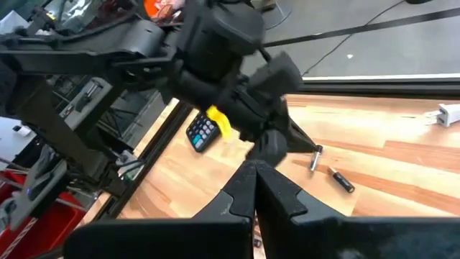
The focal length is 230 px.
How far ahead of your fingertips is the black calculator at pixel x=203, y=132, counting only the way the gripper faces?
416 mm

For alignment with the black calculator at pixel x=203, y=132, what lateral step should the arm take?
left by 83 mm

